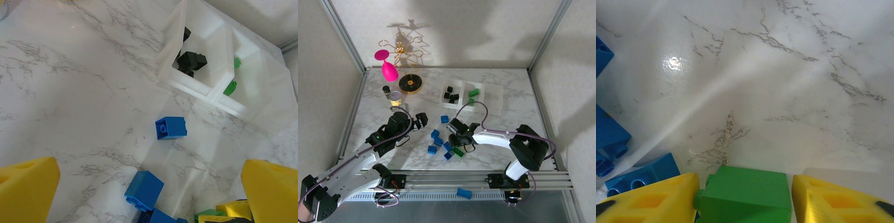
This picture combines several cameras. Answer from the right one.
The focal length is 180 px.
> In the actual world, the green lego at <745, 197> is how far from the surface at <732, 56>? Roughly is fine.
7 centimeters
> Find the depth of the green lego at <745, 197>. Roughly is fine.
8 centimeters
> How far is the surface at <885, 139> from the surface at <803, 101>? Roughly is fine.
5 centimeters
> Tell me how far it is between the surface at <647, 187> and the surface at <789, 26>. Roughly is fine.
10 centimeters
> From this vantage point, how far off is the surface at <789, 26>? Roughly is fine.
9 centimeters
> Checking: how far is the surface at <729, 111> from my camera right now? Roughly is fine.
10 centimeters
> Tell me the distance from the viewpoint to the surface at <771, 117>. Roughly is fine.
10 centimeters
